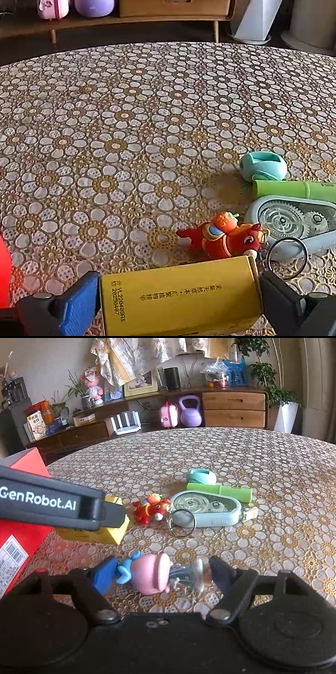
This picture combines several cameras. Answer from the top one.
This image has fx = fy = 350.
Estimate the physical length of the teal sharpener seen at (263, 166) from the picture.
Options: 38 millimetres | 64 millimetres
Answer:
38 millimetres
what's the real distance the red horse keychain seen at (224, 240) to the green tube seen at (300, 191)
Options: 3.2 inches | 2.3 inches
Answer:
3.2 inches
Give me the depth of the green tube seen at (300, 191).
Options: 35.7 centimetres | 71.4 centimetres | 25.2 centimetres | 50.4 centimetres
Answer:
25.2 centimetres
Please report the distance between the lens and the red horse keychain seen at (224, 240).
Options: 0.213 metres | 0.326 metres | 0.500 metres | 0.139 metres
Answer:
0.213 metres
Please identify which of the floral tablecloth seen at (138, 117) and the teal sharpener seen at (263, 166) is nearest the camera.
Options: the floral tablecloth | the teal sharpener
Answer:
the teal sharpener
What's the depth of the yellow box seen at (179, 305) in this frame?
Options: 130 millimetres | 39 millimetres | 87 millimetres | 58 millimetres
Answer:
130 millimetres
